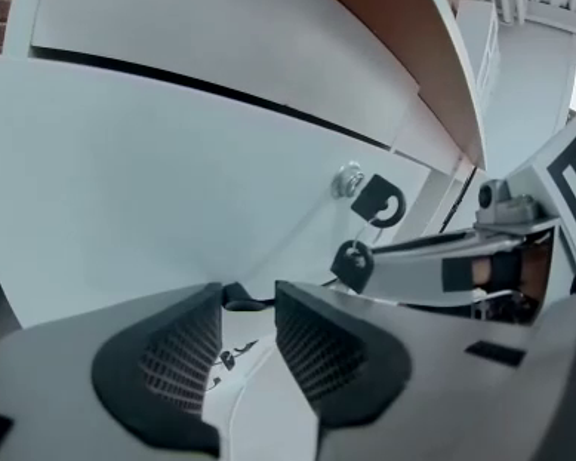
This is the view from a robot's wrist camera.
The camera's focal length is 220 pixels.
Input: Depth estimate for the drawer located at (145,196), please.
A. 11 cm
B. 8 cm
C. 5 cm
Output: A
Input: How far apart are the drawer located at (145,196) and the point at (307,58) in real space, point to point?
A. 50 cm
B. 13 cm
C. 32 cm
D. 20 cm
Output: B
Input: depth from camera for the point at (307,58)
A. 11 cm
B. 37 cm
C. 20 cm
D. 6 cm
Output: A
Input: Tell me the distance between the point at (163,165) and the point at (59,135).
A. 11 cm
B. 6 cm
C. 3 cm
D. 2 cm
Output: B
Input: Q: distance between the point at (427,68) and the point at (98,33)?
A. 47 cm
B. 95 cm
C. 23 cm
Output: C
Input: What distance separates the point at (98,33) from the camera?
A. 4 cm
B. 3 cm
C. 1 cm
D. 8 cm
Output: A
